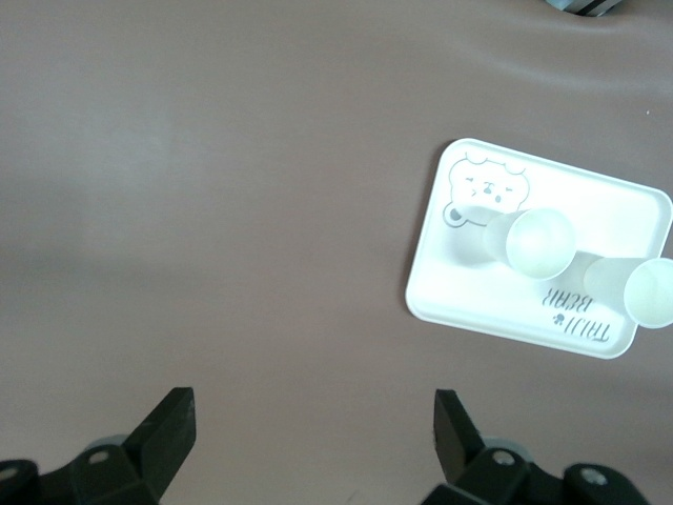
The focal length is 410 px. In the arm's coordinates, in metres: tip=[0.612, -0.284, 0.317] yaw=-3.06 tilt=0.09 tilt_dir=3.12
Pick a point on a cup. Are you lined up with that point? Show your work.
Cup: pixel (634, 286)
Going straight down, the gripper lands at: (307, 282)
Error right in the picture ≈ 0.364 m
Error up in the picture ≈ -0.004 m
Picture right, in the arm's axes = (cos(yaw), sin(yaw)) = (cos(-3.06), sin(-3.06)) = (-0.997, -0.082)
Picture up, in the arm's axes = (-sin(yaw), cos(yaw)) = (0.082, -0.997)
Move = error right × picture right + error up × picture up = 0.364 × (-0.997, -0.082) + (-0.004) × (0.082, -0.997) = (-0.363, -0.026) m
New position = tip + move = (0.612, -0.284) + (-0.363, -0.026) = (0.249, -0.310) m
Distance to move = √((-0.363)² + (-0.026)²) = 0.364 m
Lined up (within 0.02 m)? 0.364 ≥ 0.02, so no
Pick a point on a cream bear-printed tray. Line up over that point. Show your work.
Cream bear-printed tray: pixel (459, 288)
Going straight down, the gripper lands at: (307, 282)
Error right in the picture ≈ 0.186 m
Error up in the picture ≈ -0.012 m
Picture right, in the arm's axes = (cos(yaw), sin(yaw)) = (cos(-3.06), sin(-3.06)) = (-0.997, -0.082)
Picture up, in the arm's axes = (-sin(yaw), cos(yaw)) = (0.082, -0.997)
Move = error right × picture right + error up × picture up = 0.186 × (-0.997, -0.082) + (-0.012) × (0.082, -0.997) = (-0.186, -0.003) m
New position = tip + move = (0.612, -0.284) + (-0.186, -0.003) = (0.426, -0.287) m
Distance to move = √((-0.186)² + (-0.003)²) = 0.186 m
Lined up before moving (within 0.02 m)? 0.186 ≥ 0.02, so no
